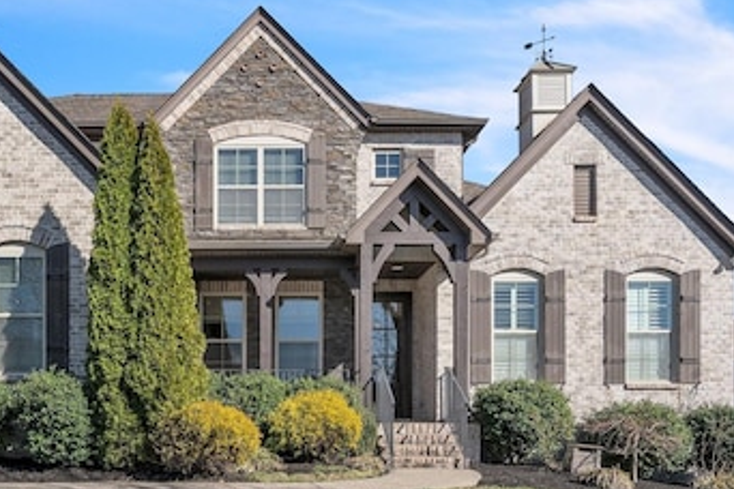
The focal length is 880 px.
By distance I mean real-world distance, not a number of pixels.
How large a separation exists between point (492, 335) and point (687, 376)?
3.65 m

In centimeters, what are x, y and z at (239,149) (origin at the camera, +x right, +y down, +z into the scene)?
(-247, -183, 1695)

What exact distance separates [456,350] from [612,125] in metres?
5.77

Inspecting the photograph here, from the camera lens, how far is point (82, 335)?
14.9 m

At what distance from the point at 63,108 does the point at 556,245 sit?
10.7m

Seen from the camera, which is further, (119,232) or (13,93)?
(13,93)

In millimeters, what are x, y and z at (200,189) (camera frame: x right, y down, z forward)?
(-3155, -1039, 16568)

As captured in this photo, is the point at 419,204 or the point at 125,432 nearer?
the point at 125,432

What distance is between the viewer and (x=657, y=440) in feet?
48.6

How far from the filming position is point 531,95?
20.0 meters

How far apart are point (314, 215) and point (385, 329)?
3.25 m

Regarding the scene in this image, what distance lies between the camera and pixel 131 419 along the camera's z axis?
11.9m

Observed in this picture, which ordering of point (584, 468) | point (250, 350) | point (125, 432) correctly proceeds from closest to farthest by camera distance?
point (125, 432), point (584, 468), point (250, 350)

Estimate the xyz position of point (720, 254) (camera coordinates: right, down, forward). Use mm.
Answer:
(6589, 220, 17554)

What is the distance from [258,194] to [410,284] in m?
3.82

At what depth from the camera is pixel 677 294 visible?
17.4 metres

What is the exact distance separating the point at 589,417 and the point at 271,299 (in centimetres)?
623

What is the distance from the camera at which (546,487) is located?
12409mm

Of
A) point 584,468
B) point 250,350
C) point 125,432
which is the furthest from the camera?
point 250,350

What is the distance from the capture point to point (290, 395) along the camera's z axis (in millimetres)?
13160

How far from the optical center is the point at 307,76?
17.3m

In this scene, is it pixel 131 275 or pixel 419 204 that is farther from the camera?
pixel 419 204

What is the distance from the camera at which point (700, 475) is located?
14102 mm
